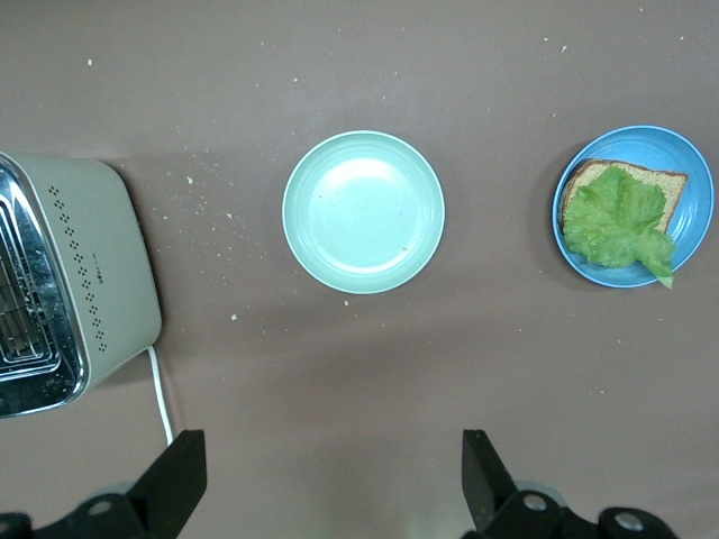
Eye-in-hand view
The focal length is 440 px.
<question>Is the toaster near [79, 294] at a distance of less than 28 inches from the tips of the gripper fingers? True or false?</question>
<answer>True.</answer>
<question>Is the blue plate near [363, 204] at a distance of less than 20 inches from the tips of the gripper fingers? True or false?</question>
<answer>True.</answer>
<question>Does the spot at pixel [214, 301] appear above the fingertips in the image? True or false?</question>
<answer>True.</answer>
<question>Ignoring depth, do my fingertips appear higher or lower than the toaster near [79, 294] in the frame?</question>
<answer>Lower.</answer>
